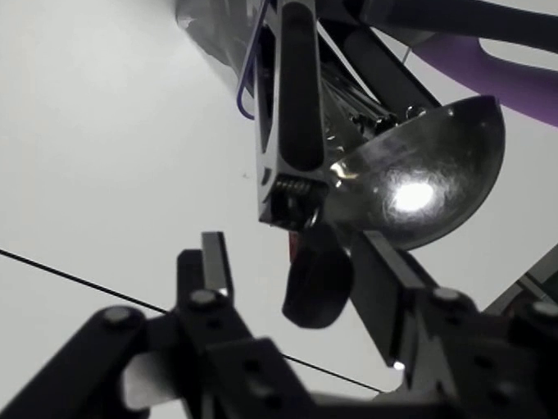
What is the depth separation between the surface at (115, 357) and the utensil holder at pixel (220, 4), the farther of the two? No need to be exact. 30 centimeters
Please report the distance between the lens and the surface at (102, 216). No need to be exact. 53 centimeters
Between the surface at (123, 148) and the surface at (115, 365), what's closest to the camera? the surface at (115, 365)
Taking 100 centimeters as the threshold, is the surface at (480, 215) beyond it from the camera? nope
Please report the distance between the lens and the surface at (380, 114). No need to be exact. 33 centimeters
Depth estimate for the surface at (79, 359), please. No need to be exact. 10 centimeters
